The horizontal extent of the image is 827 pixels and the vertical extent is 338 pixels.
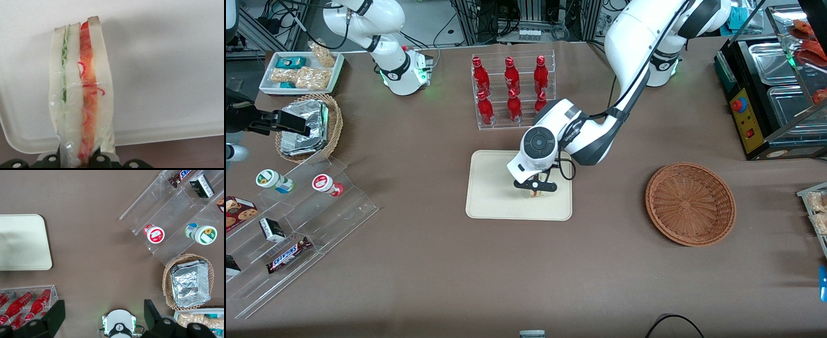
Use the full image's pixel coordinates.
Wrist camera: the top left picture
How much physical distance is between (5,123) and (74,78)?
20.8 centimetres

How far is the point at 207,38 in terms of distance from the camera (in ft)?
0.863

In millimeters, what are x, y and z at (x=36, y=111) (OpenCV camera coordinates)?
(-109, 40, 280)

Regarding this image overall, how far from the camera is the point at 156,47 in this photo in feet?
0.854

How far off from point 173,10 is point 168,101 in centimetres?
12.7

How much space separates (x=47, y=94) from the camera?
0.265 metres

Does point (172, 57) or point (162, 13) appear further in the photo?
point (172, 57)

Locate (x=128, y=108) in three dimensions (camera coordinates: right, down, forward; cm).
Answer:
(2.3, 3.5, 29.5)

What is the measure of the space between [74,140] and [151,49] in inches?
6.94

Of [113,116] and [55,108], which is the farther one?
[113,116]

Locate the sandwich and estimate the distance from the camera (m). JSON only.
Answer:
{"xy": [81, 87], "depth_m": 0.129}

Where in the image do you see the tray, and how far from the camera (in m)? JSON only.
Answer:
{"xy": [178, 30], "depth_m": 0.254}

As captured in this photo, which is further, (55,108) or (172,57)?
(172,57)

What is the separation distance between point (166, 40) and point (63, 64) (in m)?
0.164

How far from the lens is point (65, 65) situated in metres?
0.137

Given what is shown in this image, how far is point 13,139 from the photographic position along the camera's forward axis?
11.53 inches

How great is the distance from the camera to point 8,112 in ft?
0.906

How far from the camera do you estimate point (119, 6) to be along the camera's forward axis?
234 millimetres

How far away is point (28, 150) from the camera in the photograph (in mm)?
299
